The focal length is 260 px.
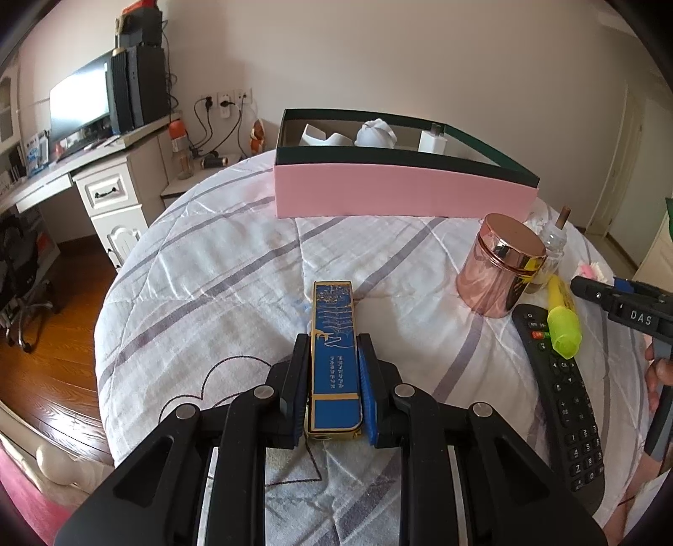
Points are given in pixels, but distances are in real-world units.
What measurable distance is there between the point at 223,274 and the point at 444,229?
176 millimetres

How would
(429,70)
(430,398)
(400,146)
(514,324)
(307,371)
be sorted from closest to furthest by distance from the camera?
(430,398) < (307,371) < (514,324) < (400,146) < (429,70)

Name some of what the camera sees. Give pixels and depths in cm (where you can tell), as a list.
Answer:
- pink open box [404,198]: 20.6 cm
- monitor [80,105]
- table [210,269]: 15.1 cm

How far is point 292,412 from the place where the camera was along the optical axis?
0.070m

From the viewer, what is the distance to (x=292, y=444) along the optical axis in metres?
0.064

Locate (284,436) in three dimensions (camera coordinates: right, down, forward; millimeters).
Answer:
(-13, 46, 63)

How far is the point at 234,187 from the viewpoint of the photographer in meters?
0.239

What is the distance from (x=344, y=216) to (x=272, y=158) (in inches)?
6.59

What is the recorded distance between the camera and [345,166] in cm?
18.2

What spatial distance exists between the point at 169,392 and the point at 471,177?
0.876 ft

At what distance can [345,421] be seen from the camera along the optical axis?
79 mm

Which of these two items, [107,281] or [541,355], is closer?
[541,355]

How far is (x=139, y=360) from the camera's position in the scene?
101 mm

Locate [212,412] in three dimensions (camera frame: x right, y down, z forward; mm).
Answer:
(-38, 44, 69)

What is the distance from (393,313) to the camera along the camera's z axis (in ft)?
0.449

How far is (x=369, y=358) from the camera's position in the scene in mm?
94

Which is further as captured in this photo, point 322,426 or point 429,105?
point 429,105

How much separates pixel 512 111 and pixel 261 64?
4.927 ft
